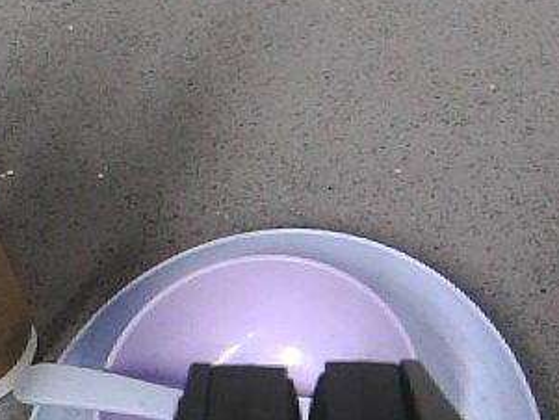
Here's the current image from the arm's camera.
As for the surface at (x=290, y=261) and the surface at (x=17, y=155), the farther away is the surface at (x=17, y=155).
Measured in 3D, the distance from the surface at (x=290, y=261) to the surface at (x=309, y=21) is 8.8 in.
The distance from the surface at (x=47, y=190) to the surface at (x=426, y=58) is 9.2 in.
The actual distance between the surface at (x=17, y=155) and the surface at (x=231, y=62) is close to 5.4 in.
